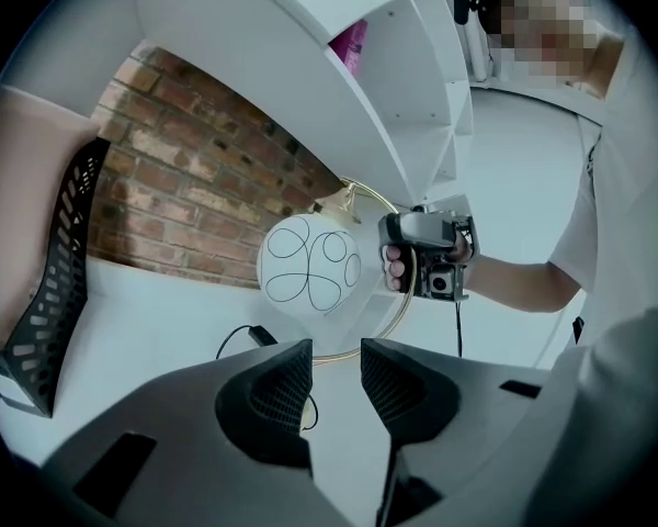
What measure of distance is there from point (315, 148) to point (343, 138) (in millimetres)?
124

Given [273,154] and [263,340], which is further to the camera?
[273,154]

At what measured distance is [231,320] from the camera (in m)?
0.408

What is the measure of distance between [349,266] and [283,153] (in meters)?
0.423

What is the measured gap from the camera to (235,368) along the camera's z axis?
0.192 feet

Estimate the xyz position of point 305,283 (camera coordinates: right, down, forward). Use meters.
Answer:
(-0.022, 0.019, 0.156)

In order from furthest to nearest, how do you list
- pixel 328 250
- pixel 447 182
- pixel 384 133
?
1. pixel 447 182
2. pixel 384 133
3. pixel 328 250

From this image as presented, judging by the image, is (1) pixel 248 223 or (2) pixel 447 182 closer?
(1) pixel 248 223

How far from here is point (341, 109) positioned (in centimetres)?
19.1

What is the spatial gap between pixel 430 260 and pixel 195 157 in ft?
1.661

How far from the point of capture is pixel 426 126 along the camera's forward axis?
1.280ft

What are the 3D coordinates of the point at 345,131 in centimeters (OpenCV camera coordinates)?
(2.8, -23.2, 24.2)

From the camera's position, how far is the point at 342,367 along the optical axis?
459 mm

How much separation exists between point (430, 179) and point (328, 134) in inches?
12.11

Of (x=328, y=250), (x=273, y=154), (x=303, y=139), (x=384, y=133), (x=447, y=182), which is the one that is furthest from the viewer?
(x=447, y=182)

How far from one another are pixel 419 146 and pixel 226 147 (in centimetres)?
54.0

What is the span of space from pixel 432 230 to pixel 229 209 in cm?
46.1

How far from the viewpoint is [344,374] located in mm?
454

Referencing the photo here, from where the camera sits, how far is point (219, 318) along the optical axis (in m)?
0.388

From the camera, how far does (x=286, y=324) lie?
529 millimetres

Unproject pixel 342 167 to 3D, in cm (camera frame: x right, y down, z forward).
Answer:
(3.5, -25.4, 39.8)

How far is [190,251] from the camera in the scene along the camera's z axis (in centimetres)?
37.2

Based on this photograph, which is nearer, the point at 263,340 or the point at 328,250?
the point at 328,250
